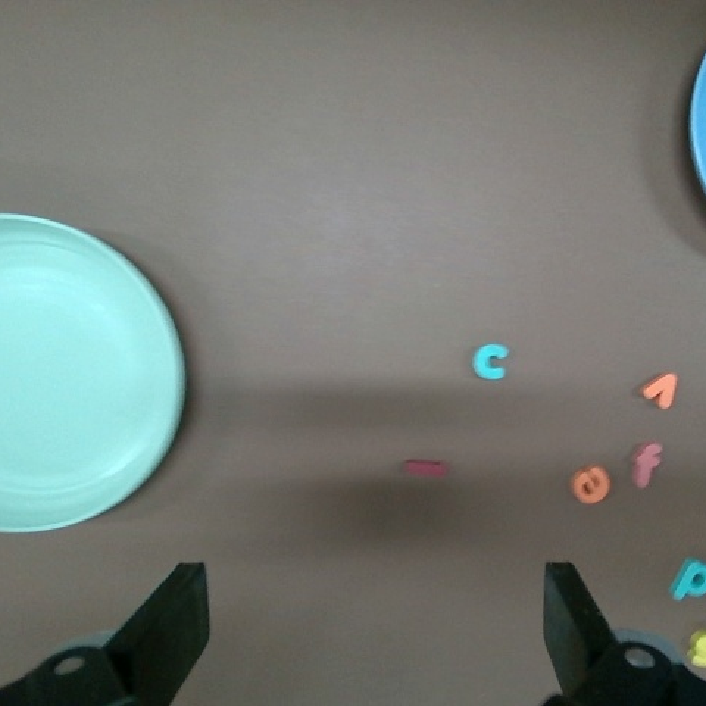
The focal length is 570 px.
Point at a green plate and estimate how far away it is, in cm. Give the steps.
Pixel: (63, 378)
Edge pixels: (61, 225), (61, 525)
Size in pixels = 525 - 225 = 300 px
Real size ≈ 19.0 cm
Distance = focal length × real size / size in pixels = 570 × 19.0 / 300 = 36.1 cm
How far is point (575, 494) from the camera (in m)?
0.42
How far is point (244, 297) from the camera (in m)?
0.38
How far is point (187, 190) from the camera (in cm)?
37.4
